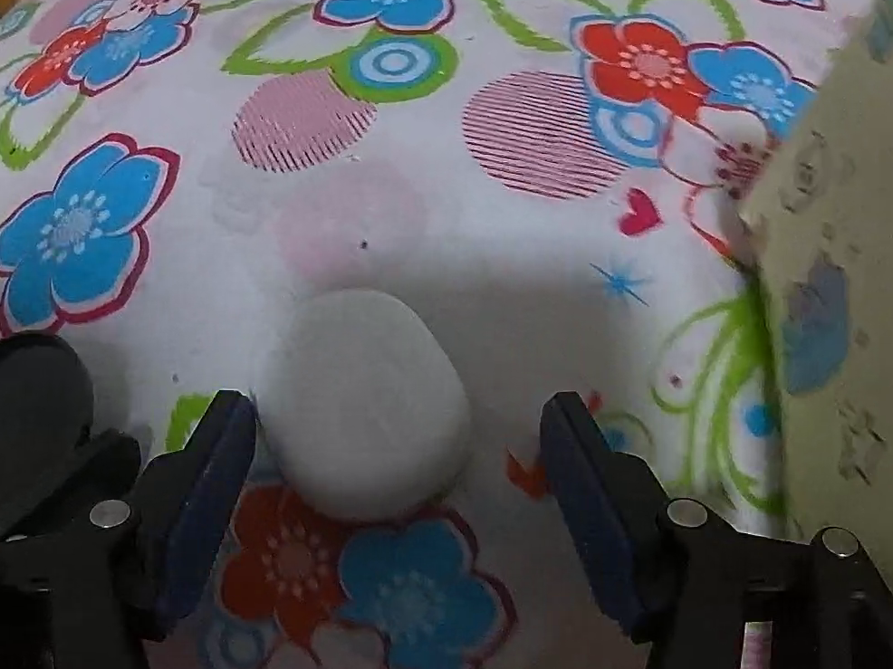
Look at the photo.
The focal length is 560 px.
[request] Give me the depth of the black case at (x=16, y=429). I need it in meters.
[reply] Its depth is about 0.117 meters.
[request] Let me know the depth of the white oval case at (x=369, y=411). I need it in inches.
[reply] The white oval case at (x=369, y=411) sits about 4.4 inches away.
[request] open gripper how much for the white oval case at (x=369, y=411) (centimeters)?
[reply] About 4.2 centimeters.
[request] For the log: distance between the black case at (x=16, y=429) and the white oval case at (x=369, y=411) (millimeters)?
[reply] roughly 95 millimeters
